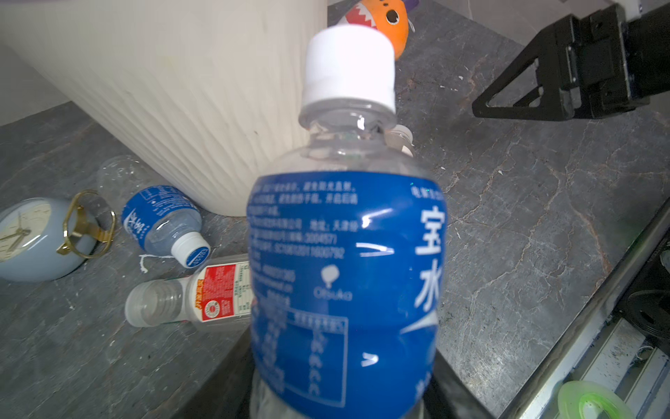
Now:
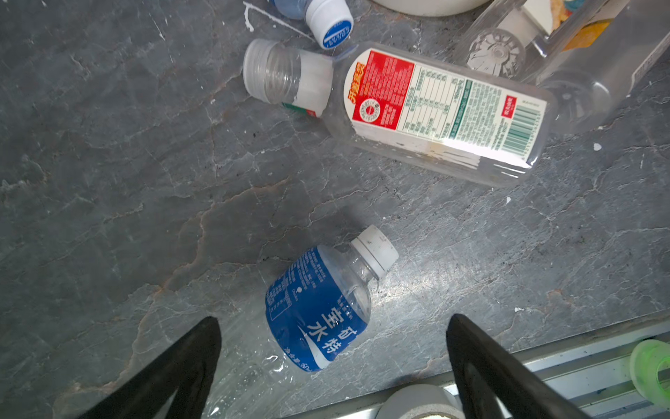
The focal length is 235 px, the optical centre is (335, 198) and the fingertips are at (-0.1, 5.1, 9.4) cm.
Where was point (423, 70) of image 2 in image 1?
[242, 266]
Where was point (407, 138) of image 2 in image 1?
[244, 316]
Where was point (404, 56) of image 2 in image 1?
[229, 261]
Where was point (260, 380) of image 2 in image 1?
out of view
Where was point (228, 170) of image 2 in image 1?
[124, 405]
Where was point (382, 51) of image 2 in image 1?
[214, 264]
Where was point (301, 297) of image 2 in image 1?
out of view
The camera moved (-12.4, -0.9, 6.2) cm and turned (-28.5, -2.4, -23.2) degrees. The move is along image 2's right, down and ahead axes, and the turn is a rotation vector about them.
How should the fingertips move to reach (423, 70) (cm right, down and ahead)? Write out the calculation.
In image 1: (242, 266)
Lens distortion: small
Without the rotation = (242, 266) rotated by (28.5, 2.4, 23.2) degrees = (256, 109)
Shift in x = 256 - 423 = -167 px
Pixels from centre = 256 - 335 = -79 px
Depth = (focal length * move right - pixels from centre * move ahead) / shift = (235 * (-12.4) - (-79) * 6.2) / (-167) = (-2914 - (-489.8)) / (-167) = -2424.2 / (-167) = 14.5 cm
Right of the camera ≈ 5.5 cm
Down from the camera ≈ -7.4 cm
From the fingertips = (right, down, depth) - fingertips = (5.5, -7.4, 14.5) - (-0.1, 5.1, 9.4) = (5.6, -12.5, 5.1) cm
Would closing now pinch that exact spot? no
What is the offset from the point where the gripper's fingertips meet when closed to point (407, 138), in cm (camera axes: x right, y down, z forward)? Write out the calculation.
In image 1: (244, 316)
Lens distortion: small
Without the rotation = (244, 316) rotated by (28.5, 2.4, 23.2) degrees = (248, 154)
Shift in x = 248 - 407 = -159 px
Pixels from centre = 248 - 335 = -87 px
Depth = (focal length * move right - pixels from centre * move ahead) / shift = (235 * (-12.4) - (-87) * 6.2) / (-159) = (-2914 - (-539.4)) / (-159) = -2374.6 / (-159) = 14.9 cm
Right of the camera ≈ 4.6 cm
Down from the camera ≈ -3.5 cm
From the fingertips = (right, down, depth) - fingertips = (4.6, -3.5, 14.9) - (-0.1, 5.1, 9.4) = (4.7, -8.6, 5.5) cm
Would closing now pinch that exact spot? no
